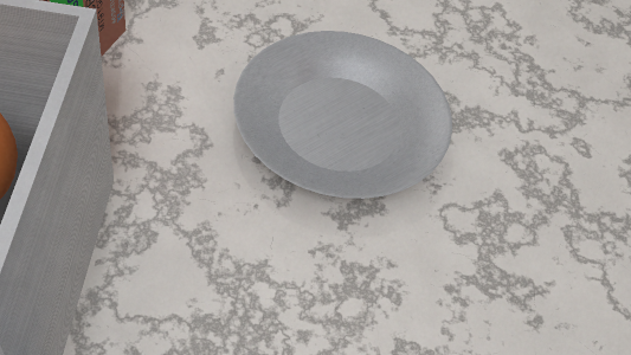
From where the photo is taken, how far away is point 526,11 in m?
0.774

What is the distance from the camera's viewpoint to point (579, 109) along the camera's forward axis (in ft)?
2.319

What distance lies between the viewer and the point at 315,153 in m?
0.631

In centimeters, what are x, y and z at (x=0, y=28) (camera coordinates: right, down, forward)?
(-18.9, -9.0, 46.4)

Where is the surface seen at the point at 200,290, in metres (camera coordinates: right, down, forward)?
(-0.081, 0.079, 0.547)

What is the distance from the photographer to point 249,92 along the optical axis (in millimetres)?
641

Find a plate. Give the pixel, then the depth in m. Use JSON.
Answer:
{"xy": [342, 114], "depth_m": 0.659}

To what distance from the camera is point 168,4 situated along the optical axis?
714 millimetres

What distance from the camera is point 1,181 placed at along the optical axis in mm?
423

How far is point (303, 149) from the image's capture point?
631mm

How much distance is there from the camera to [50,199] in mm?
416
